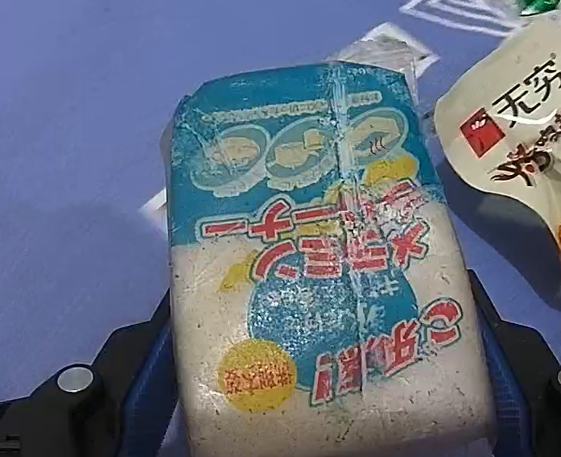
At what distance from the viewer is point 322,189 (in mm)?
104

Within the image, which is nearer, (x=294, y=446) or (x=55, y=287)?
(x=294, y=446)

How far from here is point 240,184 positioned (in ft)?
0.352

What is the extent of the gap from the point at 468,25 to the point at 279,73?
0.203 metres

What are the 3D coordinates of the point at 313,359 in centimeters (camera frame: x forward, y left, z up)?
(8.8, -0.6, -2.4)

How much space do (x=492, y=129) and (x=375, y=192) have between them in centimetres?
9.8

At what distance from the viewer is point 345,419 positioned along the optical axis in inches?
3.28

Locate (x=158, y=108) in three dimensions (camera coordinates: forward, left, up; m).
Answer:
(0.199, 0.052, 0.049)

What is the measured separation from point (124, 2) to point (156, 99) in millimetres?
74

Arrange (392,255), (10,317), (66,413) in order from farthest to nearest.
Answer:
1. (10,317)
2. (392,255)
3. (66,413)

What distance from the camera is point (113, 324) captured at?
0.155 meters

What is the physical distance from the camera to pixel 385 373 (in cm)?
8.6

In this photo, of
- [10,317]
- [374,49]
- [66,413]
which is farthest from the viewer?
[374,49]

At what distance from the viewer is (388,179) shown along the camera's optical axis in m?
0.105

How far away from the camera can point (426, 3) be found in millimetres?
271

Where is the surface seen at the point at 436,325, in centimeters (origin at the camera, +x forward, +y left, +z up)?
(9.0, -2.9, -1.9)

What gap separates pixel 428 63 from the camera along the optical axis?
0.243m

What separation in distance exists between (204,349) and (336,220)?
3.7cm

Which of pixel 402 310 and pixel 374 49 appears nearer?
pixel 402 310

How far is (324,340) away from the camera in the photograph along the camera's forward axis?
0.295ft

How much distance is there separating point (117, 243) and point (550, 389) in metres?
0.142

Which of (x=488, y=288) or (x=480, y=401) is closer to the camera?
(x=480, y=401)

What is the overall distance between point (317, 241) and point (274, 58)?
0.151 meters
